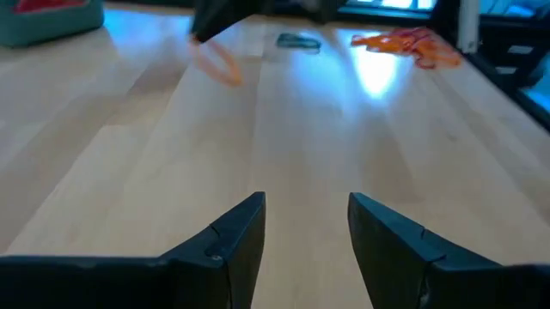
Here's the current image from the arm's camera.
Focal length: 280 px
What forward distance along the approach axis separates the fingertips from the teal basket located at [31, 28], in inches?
Around 10.8 in forward.
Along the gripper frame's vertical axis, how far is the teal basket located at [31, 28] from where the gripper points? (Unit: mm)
Move the gripper 88 mm up.
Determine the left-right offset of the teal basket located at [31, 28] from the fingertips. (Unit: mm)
313 mm to the left, more or less.
